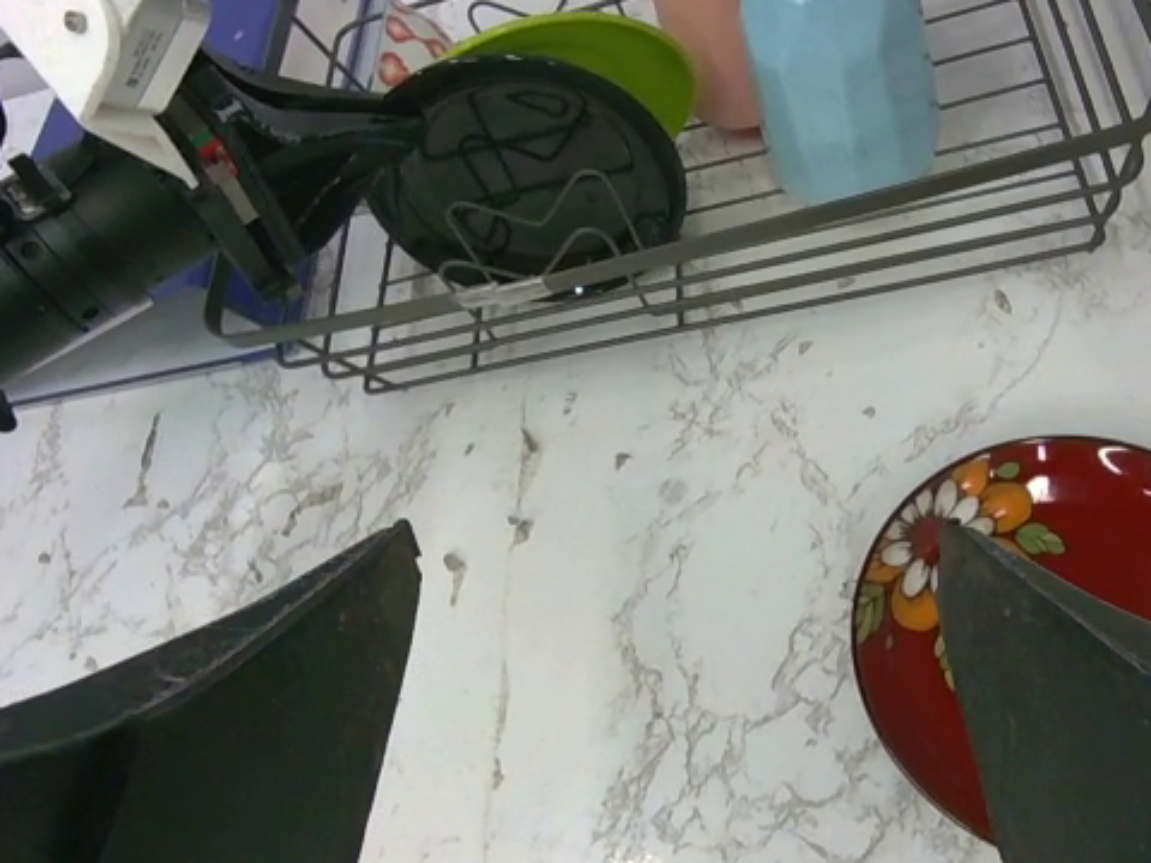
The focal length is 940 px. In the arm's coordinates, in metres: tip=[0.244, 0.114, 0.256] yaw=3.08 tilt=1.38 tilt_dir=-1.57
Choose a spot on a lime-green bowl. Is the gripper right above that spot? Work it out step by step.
Lime-green bowl: pixel (624, 49)
Where the gripper would land: (873, 773)
Offset right in the picture ≈ -0.066 m
Offset up in the picture ≈ 0.291 m
Picture right, in the arm's axes = (cos(yaw), sin(yaw)) = (cos(3.08), sin(3.08)) = (-0.998, 0.062)
Picture up, in the arm's axes = (-sin(yaw), cos(yaw)) = (-0.062, -0.998)
Move = offset right × picture right + offset up × picture up = -0.066 × (-0.998, 0.062) + 0.291 × (-0.062, -0.998) = (0.048, -0.295) m
Target = tip + move = (0.244, 0.114) + (0.048, -0.295) = (0.292, -0.181) m
Distance to move = √(0.048² + (-0.295)²) = 0.299 m
Lined up (within 0.02 m)? 0.299 ≥ 0.02, so no
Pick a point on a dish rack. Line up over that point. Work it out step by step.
Dish rack: pixel (1051, 49)
Where the gripper would land: (873, 773)
Offset right in the picture ≈ 0.126 m
Offset up in the picture ≈ 0.342 m
Picture right, in the arm's axes = (cos(yaw), sin(yaw)) = (cos(3.08), sin(3.08)) = (-0.998, 0.062)
Picture up, in the arm's axes = (-sin(yaw), cos(yaw)) = (-0.062, -0.998)
Move = offset right × picture right + offset up × picture up = 0.126 × (-0.998, 0.062) + 0.342 × (-0.062, -0.998) = (-0.147, -0.334) m
Target = tip + move = (0.244, 0.114) + (-0.147, -0.334) = (0.097, -0.220) m
Distance to move = √((-0.147)² + (-0.334)²) = 0.365 m
Lined up already (within 0.02 m)? 0.365 ≥ 0.02, so no
